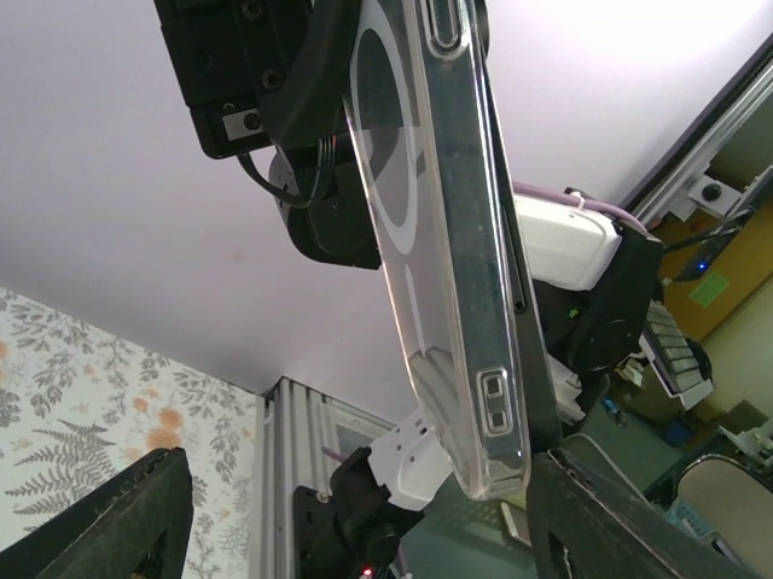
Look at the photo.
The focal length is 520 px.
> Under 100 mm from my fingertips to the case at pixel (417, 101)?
yep
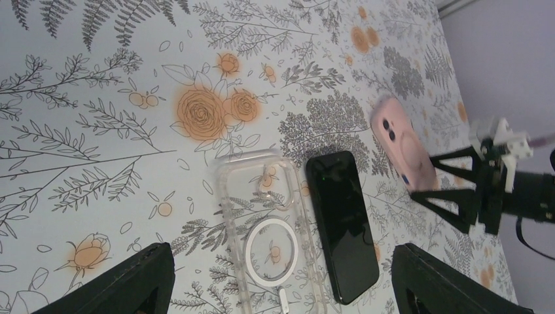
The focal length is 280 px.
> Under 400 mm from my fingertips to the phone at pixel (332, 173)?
yep
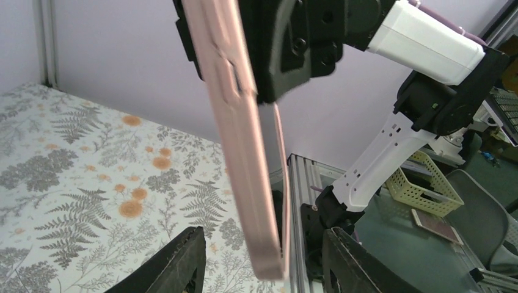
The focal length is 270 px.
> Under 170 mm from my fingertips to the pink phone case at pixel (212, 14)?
yep
